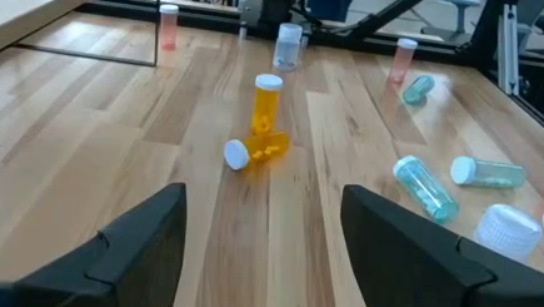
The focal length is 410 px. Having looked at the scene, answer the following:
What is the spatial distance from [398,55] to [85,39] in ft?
1.55

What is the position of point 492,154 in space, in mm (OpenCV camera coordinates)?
(248, 1, 482)

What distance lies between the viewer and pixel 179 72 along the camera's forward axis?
542mm

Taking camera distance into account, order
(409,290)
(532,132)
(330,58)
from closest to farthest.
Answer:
(409,290)
(532,132)
(330,58)

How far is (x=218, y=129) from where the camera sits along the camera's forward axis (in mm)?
429

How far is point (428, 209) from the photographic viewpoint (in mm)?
367

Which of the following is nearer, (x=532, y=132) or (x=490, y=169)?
(x=490, y=169)

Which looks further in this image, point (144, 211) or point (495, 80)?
point (495, 80)

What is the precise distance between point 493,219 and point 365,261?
22.4cm

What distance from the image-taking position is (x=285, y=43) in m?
0.59

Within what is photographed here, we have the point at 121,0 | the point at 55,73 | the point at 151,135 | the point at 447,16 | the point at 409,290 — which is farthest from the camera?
the point at 447,16

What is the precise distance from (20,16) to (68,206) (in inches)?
5.82

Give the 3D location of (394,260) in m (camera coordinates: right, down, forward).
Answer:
(0.024, 0.021, 0.084)

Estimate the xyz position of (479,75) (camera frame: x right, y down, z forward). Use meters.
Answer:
(0.357, -0.136, 0.727)

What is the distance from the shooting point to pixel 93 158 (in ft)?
1.15

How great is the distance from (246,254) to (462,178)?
0.24m

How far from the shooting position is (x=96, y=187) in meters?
0.32

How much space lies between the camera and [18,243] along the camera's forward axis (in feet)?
0.85

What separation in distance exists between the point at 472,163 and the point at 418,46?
402mm

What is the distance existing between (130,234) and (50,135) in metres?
0.35

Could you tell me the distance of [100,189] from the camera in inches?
12.59

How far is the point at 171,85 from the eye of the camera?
500mm

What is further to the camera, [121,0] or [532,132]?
[121,0]
